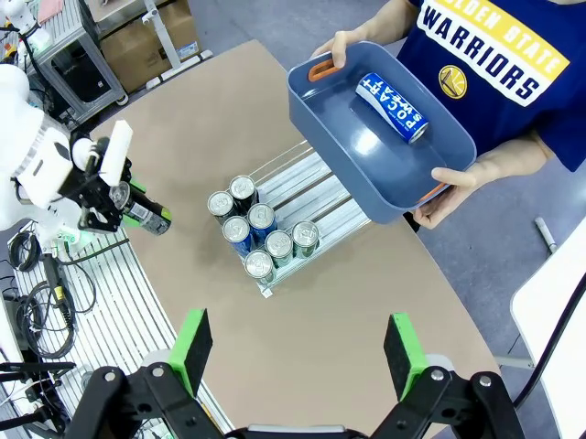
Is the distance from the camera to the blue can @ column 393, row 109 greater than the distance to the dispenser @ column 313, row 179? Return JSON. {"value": false}
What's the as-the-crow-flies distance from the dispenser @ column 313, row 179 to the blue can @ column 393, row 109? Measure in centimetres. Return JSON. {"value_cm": 30.7}
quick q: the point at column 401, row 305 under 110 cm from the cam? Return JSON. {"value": true}
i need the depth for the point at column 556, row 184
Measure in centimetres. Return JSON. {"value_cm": 174.2}
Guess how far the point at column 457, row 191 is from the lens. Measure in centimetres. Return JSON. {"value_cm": 46.8}
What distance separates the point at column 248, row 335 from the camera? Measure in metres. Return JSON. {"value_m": 0.698}
